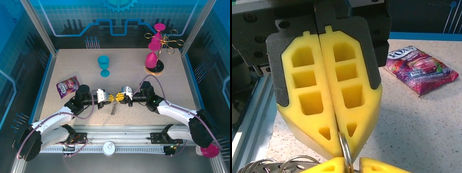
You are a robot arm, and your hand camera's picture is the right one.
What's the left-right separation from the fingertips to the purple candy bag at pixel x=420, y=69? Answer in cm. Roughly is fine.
Just about 15 centimetres right.
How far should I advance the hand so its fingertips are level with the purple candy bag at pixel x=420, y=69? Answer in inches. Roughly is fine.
Around 14 inches to go.
